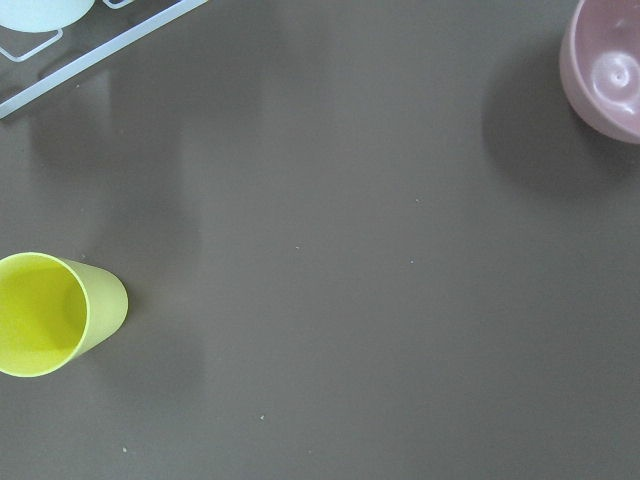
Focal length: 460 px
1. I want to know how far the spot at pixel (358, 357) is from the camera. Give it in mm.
388 mm
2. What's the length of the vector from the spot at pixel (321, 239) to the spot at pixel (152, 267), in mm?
146 mm
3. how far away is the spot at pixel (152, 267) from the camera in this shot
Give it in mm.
395 mm
